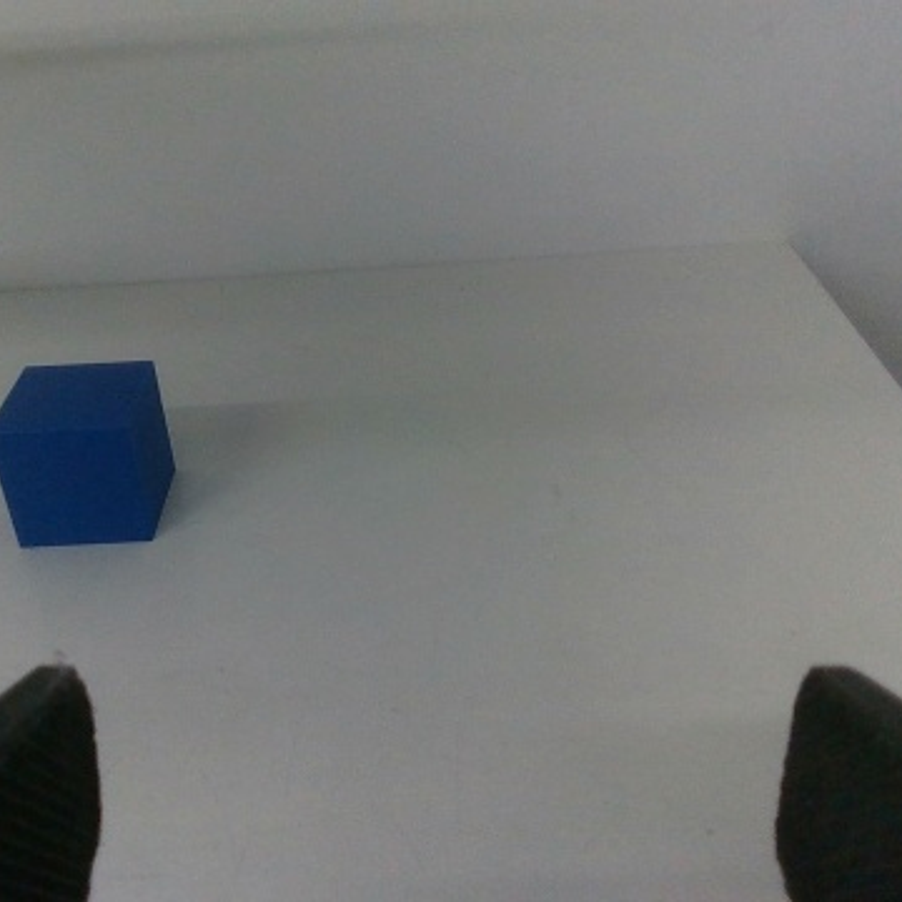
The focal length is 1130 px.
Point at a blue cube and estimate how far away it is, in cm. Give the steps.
Location: (81, 447)
Endpoints: (76, 367), (84, 542)
Size in pixels = √((84 - 76)² + (542 - 367)²) = 175 px
True size ≈ 6.8 cm
Distance from the camera = focal length × true size / size in pixels = 1130 × 6.8 / 175 = 43.9 cm
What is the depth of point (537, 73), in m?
0.58
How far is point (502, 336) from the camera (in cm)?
55.6
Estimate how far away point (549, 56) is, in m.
0.57
